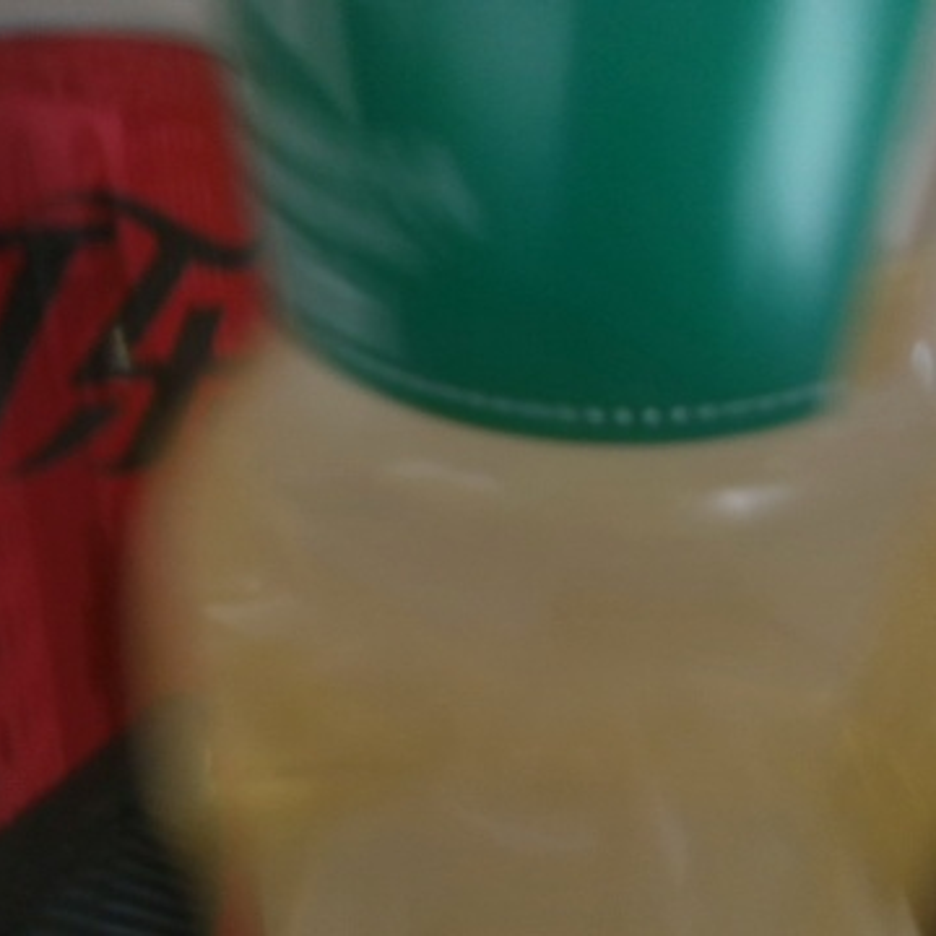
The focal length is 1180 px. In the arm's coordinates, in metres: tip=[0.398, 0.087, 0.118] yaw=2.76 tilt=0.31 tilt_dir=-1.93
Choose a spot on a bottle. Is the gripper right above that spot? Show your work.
Bottle: pixel (568, 570)
Spot straight below the gripper: (554, 602)
Gap right in the picture ≈ 0.003 m
Gap up in the picture ≈ 0.003 m
Picture right, in the arm's axes = (cos(yaw), sin(yaw)) = (cos(2.76), sin(2.76)) = (-0.928, 0.372)
Picture up, in the arm's axes = (-sin(yaw), cos(yaw)) = (-0.372, -0.928)
Move = gap right · picture right + gap up · picture up = 0.003 · (-0.928, 0.372) + 0.003 · (-0.372, -0.928) = (-0.004, -0.002) m
Target = tip + move = (0.398, 0.087) + (-0.004, -0.002) = (0.394, 0.085) m
Length of the move = √((-0.004)² + (-0.002)²) = 0.004 m
Lined up (within 0.02 m)? 0.004 < 0.02, so yes
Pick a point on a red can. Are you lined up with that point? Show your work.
Red can: pixel (42, 139)
Spot straight below the gripper: (554, 602)
Gap right in the picture ≈ -0.074 m
Gap up in the picture ≈ 0.079 m
Picture right, in the arm's axes = (cos(yaw), sin(yaw)) = (cos(2.76), sin(2.76)) = (-0.928, 0.372)
Picture up, in the arm's axes = (-sin(yaw), cos(yaw)) = (-0.372, -0.928)
Move = gap right · picture right + gap up · picture up = -0.074 · (-0.928, 0.372) + 0.079 · (-0.372, -0.928) = (0.039, -0.101) m
Target = tip + move = (0.398, 0.087) + (0.039, -0.101) = (0.437, -0.014) m
Length of the move = √(0.039² + (-0.101)²) = 0.108 m
Lined up (within 0.02 m)? 0.108 ≥ 0.02, so no
